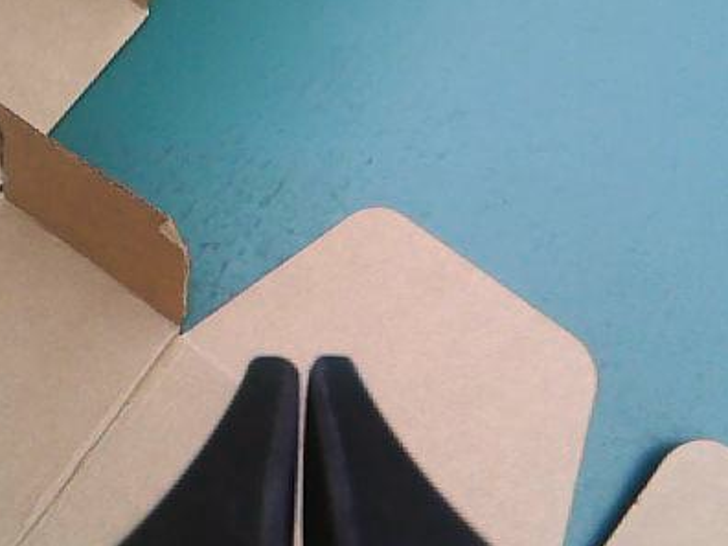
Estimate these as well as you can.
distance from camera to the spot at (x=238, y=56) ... 39.7 centimetres.
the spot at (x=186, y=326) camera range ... 37.7 centimetres.
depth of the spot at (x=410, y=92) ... 40.6 centimetres.
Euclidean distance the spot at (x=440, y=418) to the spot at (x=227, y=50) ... 18.4 centimetres.
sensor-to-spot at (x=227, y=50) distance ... 39.7 centimetres.
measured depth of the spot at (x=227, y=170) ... 38.9 centimetres.
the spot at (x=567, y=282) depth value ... 40.3 centimetres.
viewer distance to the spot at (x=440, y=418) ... 38.7 centimetres.
